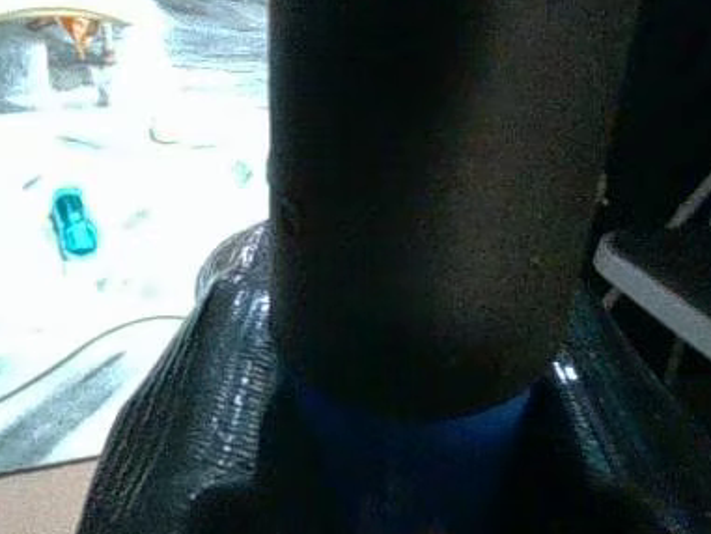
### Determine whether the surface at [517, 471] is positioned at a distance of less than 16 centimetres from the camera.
Yep

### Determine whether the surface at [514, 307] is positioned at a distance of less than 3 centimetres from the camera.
Nope

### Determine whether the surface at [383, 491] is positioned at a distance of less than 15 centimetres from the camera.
Yep

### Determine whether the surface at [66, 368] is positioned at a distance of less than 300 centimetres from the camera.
Yep

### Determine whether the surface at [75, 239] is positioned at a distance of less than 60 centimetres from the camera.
Nope

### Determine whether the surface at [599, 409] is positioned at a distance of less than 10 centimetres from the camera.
Yep

